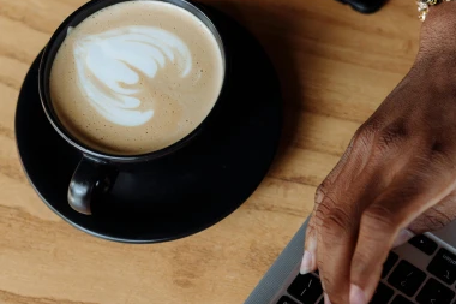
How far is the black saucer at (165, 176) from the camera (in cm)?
54.8
